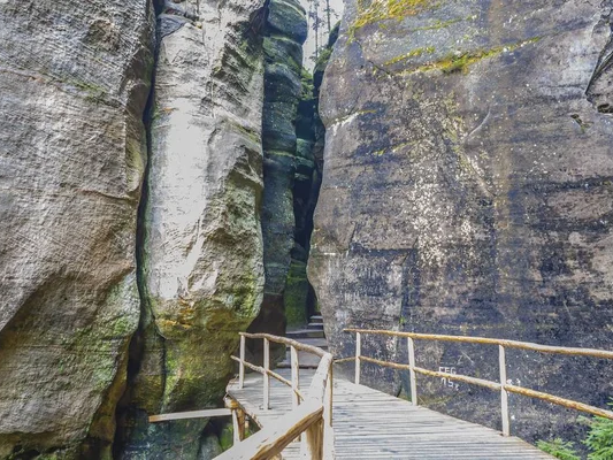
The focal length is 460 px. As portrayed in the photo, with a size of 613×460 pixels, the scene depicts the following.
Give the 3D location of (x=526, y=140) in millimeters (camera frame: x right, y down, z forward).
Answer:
(2672, -1085, 5694)

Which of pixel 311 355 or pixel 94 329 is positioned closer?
pixel 94 329

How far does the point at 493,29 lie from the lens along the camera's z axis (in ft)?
20.9

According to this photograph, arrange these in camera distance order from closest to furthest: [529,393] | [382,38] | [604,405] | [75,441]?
[529,393] → [604,405] → [75,441] → [382,38]

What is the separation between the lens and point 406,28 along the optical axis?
23.7ft

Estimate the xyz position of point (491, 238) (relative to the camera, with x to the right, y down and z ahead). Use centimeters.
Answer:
(227, 11, 572)

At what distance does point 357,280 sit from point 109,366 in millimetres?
3660

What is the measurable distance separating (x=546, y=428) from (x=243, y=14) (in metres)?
8.18

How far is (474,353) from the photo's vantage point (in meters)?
5.59

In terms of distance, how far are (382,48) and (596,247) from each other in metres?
4.28

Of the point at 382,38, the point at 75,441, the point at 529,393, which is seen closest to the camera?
the point at 529,393

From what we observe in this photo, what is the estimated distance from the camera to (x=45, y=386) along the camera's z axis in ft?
19.1

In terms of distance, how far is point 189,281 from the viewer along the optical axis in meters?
6.91

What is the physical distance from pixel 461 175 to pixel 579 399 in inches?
113

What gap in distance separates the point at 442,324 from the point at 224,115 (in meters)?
4.87

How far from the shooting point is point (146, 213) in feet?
24.0

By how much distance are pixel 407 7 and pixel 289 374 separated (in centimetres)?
682

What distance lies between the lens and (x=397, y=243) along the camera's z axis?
21.2 ft

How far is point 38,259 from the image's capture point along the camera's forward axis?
5.69 m

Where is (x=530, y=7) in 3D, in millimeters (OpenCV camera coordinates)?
(2925, -2905, 6108)

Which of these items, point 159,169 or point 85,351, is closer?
point 85,351

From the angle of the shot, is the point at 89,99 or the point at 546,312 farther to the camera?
the point at 89,99

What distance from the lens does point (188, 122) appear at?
7.56 m
